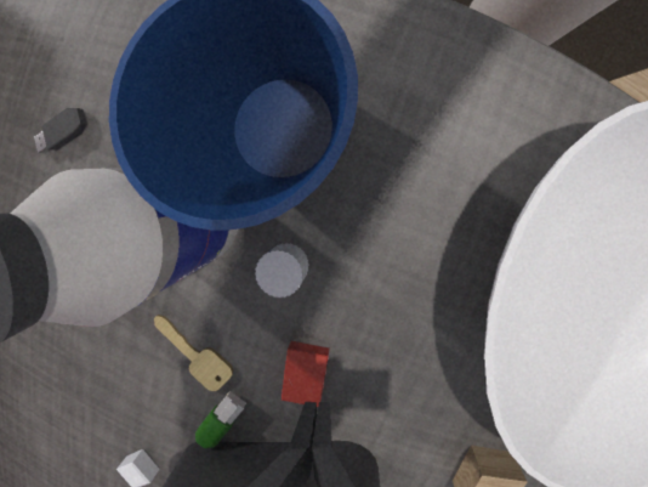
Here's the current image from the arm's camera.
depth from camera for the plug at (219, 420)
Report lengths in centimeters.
The plug at (219, 420) sits about 21.6 cm away.
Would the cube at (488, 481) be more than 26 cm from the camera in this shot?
no
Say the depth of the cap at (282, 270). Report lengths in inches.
The camera is 7.5 in from the cap at (282, 270).
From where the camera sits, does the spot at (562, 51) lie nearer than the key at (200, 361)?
no
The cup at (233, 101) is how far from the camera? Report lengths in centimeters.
Roughly 18.8 cm from the viewpoint.
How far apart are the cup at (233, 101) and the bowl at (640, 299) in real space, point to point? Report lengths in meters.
approx 0.243 m
